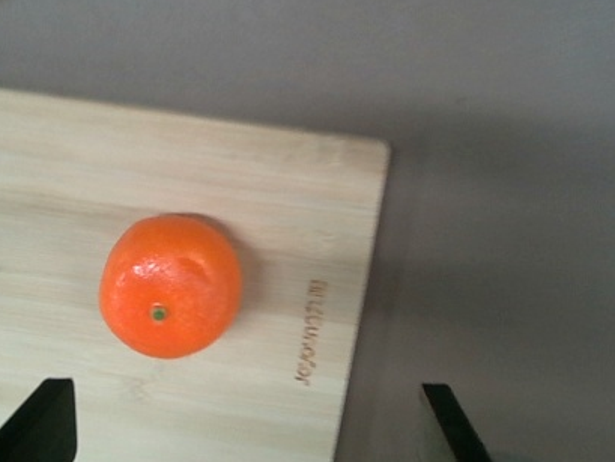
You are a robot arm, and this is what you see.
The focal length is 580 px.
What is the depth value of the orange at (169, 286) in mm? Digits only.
289
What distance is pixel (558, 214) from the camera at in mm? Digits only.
343
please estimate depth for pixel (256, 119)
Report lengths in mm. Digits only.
326
